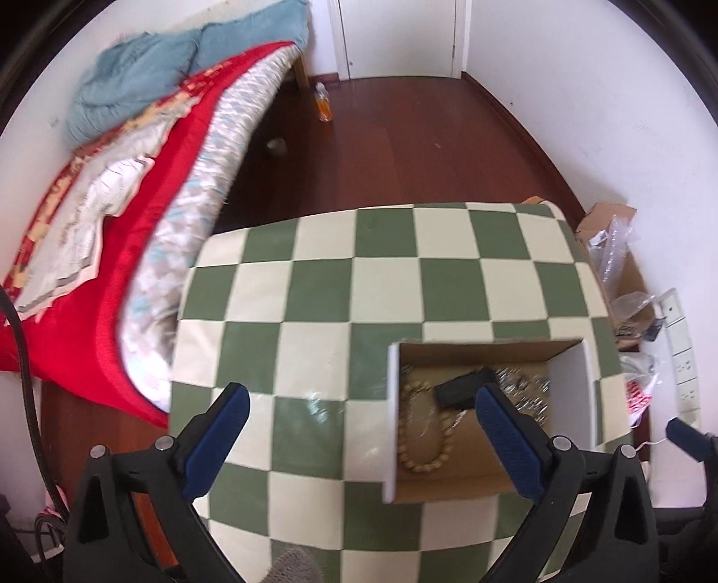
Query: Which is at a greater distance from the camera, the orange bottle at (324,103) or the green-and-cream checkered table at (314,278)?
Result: The orange bottle.
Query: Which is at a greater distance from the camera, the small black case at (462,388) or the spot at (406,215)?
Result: The spot at (406,215).
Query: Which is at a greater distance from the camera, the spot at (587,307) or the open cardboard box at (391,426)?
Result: The spot at (587,307).
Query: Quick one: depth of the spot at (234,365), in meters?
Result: 0.272 m.
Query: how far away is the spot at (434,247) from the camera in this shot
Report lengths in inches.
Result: 12.3 in.
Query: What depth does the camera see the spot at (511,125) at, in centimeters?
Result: 112.4 cm.
